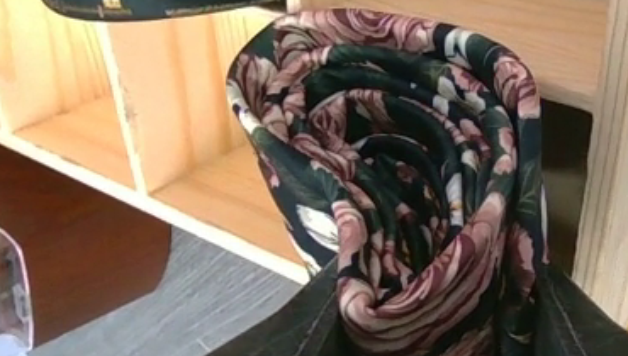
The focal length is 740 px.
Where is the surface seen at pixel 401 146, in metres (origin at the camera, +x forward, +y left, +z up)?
(0.142, -0.017, 0.006)

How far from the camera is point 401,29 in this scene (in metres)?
0.141

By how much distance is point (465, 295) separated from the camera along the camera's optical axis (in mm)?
114

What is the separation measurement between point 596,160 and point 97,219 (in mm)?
247

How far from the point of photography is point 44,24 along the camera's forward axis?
28.8 centimetres

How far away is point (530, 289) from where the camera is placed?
0.400ft

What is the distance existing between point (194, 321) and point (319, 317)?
0.295m

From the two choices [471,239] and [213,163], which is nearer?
[471,239]

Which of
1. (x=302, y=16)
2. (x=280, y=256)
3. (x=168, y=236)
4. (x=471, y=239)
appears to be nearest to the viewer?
(x=471, y=239)

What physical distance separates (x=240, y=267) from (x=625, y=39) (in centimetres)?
24.4

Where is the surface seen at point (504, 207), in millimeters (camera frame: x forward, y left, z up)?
(116, -31, -5)

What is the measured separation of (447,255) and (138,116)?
0.147 metres

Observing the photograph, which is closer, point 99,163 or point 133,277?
point 99,163

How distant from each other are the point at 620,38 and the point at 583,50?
0.99 inches

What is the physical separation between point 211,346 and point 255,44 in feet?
0.893

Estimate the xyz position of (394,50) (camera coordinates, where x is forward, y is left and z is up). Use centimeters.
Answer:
(14.2, -1.6, 2.5)

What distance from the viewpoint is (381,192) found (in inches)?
5.33

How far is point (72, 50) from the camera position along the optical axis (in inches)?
11.69

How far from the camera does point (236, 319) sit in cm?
36.8

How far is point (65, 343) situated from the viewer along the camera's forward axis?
1.727 ft

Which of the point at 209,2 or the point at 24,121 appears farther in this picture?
the point at 24,121

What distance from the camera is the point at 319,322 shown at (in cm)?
10.9

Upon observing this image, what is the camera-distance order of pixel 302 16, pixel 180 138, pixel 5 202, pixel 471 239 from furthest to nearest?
pixel 5 202 → pixel 180 138 → pixel 302 16 → pixel 471 239
